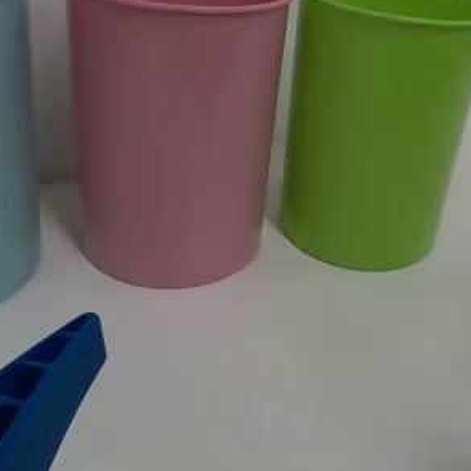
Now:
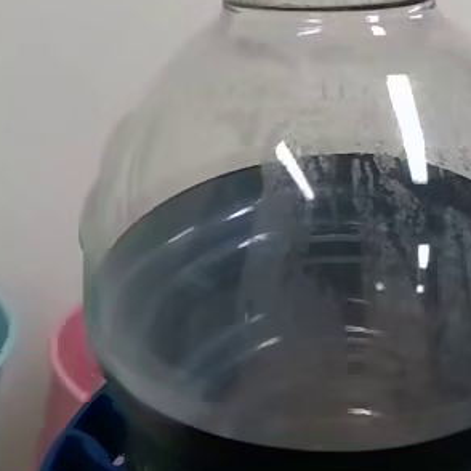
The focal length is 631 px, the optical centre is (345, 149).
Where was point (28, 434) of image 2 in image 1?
[59, 102]
